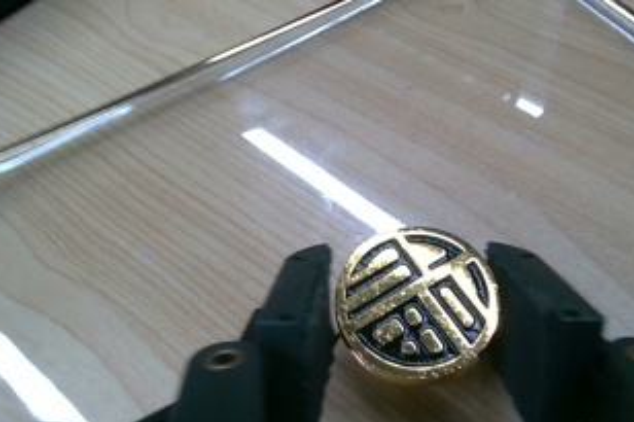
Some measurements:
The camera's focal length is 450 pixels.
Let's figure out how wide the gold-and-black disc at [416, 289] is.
~2.7 cm
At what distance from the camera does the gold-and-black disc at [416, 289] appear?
~7.7 cm
